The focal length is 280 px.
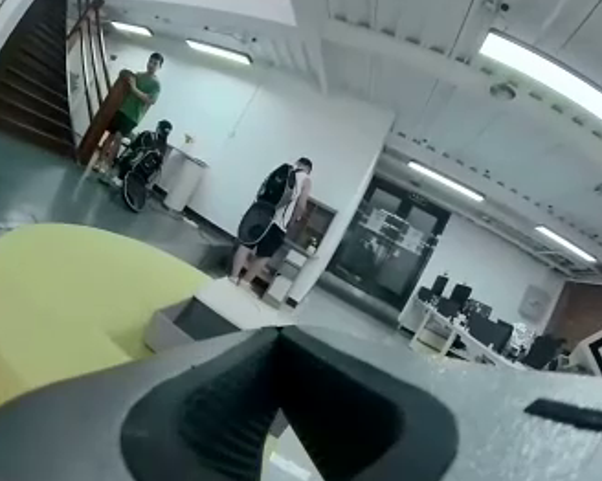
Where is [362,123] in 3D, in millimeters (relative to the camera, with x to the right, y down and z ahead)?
(848, -1532, 3433)

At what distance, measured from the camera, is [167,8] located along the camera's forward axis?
2.699 meters

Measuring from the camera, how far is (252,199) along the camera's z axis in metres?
3.595

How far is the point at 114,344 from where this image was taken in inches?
13.11

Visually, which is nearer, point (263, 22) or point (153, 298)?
point (153, 298)

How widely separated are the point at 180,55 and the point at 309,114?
2588 millimetres

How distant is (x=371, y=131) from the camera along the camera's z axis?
134.88 inches

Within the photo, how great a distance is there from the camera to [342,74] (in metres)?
3.083

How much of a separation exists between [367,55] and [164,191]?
321.8 centimetres

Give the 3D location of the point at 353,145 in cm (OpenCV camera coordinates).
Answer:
(70.5, -122.4, 345.4)

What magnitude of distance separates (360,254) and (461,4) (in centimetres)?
495.2

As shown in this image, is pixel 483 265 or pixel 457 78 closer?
pixel 457 78

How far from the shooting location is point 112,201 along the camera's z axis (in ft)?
7.587

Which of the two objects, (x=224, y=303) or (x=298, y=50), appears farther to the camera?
(x=298, y=50)

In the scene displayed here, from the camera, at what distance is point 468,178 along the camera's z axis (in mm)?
3950

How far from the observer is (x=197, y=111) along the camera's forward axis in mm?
3699

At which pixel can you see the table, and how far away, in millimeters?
(50, 313), 292 millimeters

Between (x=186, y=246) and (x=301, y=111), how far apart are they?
2.408 meters
